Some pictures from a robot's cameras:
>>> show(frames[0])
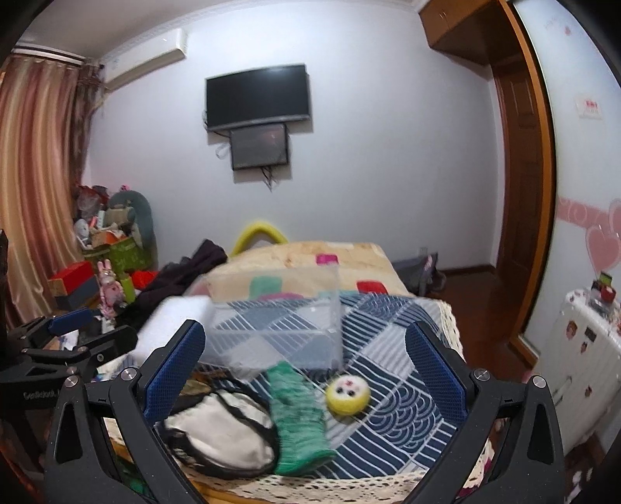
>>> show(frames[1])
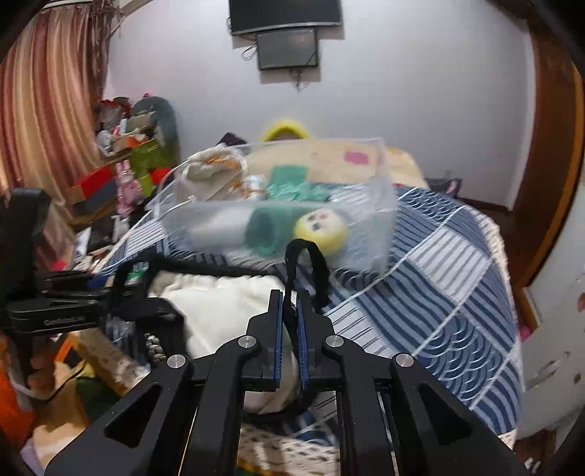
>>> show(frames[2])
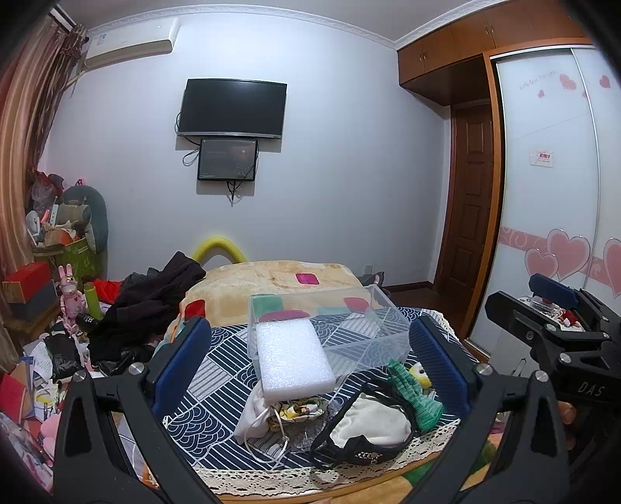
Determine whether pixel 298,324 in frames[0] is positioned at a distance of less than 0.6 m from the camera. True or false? true
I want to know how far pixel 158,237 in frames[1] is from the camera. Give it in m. 0.30 m
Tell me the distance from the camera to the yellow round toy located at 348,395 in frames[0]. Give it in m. 0.22 m
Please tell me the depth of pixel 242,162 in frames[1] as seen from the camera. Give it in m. 0.25 m
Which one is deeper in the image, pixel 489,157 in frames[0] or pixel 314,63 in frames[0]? pixel 489,157 in frames[0]
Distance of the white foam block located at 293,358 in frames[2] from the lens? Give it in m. 0.26 m
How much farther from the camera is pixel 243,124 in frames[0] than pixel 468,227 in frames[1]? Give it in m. 1.21 m
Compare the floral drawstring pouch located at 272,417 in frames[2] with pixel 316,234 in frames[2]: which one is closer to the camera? the floral drawstring pouch located at 272,417 in frames[2]
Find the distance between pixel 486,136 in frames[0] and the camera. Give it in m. 1.45 m
